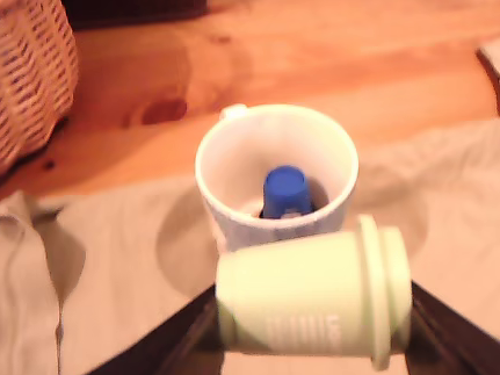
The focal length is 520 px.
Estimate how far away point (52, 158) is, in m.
0.366
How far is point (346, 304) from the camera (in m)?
0.108
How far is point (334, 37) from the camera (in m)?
0.473
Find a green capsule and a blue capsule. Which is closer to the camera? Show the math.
Green capsule: at (316, 294), depth: about 10.9 cm
Blue capsule: at (287, 192), depth: about 28.2 cm
Comparison: 10.9 < 28.2
Answer: green capsule
